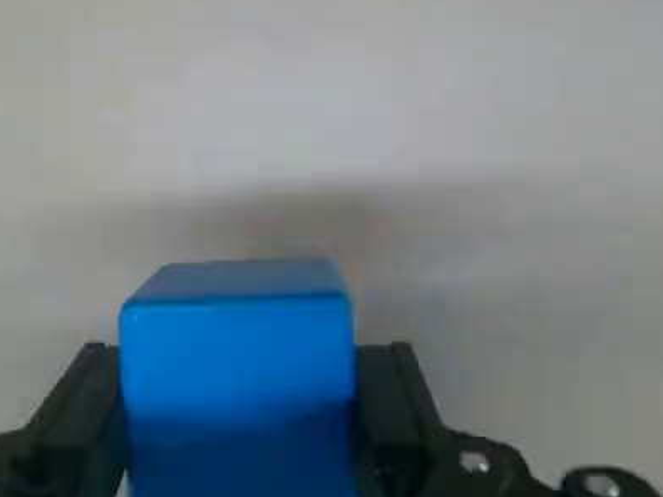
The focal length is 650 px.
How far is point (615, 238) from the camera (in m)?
0.289
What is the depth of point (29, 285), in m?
0.292
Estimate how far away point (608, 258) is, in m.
0.289
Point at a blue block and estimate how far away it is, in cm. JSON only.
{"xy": [238, 348], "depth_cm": 12.1}
